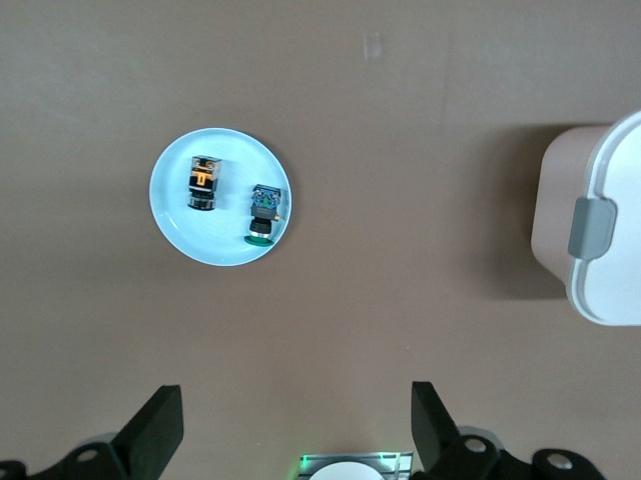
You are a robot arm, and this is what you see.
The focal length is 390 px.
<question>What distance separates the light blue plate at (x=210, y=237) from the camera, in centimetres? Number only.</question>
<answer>54.5</answer>
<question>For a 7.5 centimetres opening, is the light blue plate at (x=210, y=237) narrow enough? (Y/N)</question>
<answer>N</answer>
